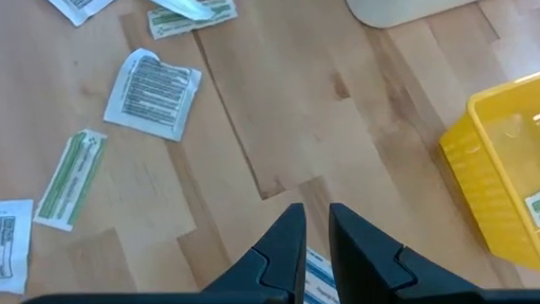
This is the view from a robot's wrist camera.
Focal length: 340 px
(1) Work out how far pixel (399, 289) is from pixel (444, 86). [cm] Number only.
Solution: 24.1
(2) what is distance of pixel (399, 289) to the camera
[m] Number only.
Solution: 0.057
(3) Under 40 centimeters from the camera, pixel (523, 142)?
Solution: Yes
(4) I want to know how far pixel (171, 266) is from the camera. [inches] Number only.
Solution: 8.1
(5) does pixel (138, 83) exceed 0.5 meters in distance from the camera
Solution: No
